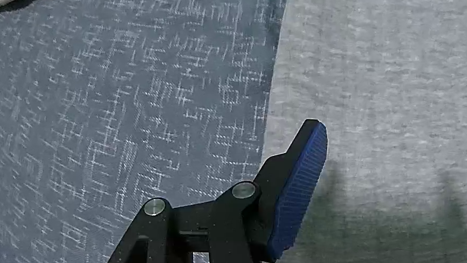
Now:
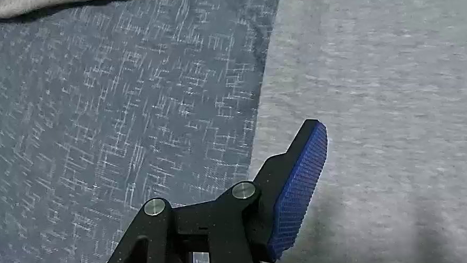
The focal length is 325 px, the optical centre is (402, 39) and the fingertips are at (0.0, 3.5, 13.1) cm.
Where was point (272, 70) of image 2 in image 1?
[287, 44]
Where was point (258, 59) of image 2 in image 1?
[271, 31]
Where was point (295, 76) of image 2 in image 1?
[316, 51]
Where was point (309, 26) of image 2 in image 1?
out of view
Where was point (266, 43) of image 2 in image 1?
[280, 11]
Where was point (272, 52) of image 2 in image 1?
[287, 21]
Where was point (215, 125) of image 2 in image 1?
[219, 114]
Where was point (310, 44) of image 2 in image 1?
[334, 10]
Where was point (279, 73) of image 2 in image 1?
[296, 47]
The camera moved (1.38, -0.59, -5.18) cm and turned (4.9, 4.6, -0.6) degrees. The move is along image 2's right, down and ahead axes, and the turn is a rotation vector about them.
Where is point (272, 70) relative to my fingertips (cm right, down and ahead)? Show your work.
Match in image 1: (287, 44)
Lens distortion: too large to triangulate
Depth by eye ≈ 24.7 cm
Right of the camera ≈ -10.5 cm
Down from the camera ≈ 2.5 cm
Offset = (right, down, depth) − fingertips = (-10.5, 2.5, 24.7) − (0.0, 3.5, 13.1) = (-10.5, -1.0, 11.6) cm
Would the fingertips close on that exact spot? no
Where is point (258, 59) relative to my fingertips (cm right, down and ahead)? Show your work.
Match in image 1: (271, 31)
Lens distortion: too large to triangulate
Depth by eye ≈ 26.2 cm
Right of the camera ≈ -12.4 cm
Down from the camera ≈ 1.8 cm
Offset = (right, down, depth) − fingertips = (-12.4, 1.8, 26.2) − (0.0, 3.5, 13.1) = (-12.4, -1.7, 13.1) cm
Would the fingertips close on that exact spot? no
